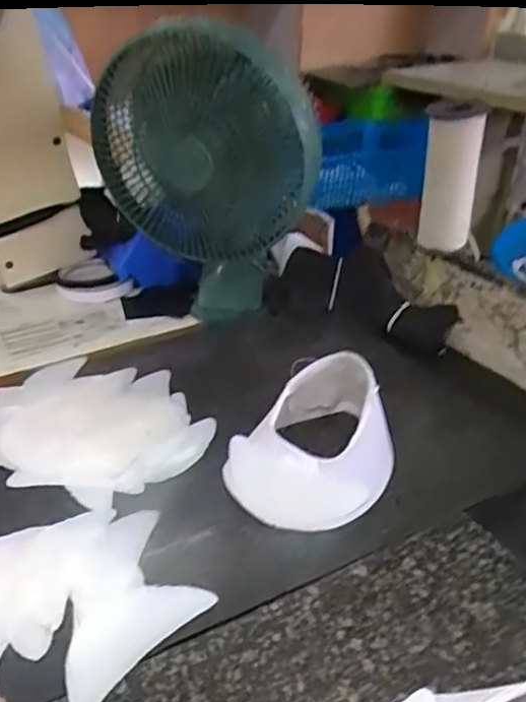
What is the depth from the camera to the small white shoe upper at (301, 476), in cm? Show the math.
Opposite edges: (316, 359), (316, 532)
Physical span across the line of sight ≈ 14.1 cm
Span in the image = 532 - 359 = 173 px
Focal length ≈ 650 px
Distance = focal length · physical span / span in the image = 650 · 14.1 / 173 = 53.0 cm
